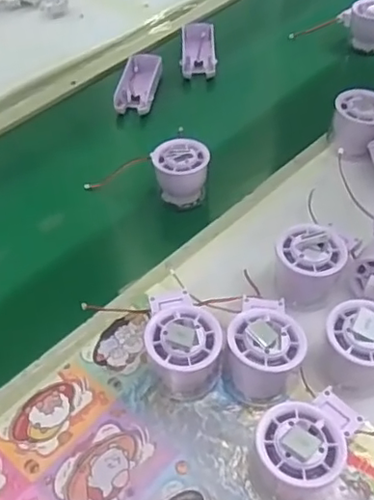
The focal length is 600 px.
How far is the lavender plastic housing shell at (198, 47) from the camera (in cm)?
83.4
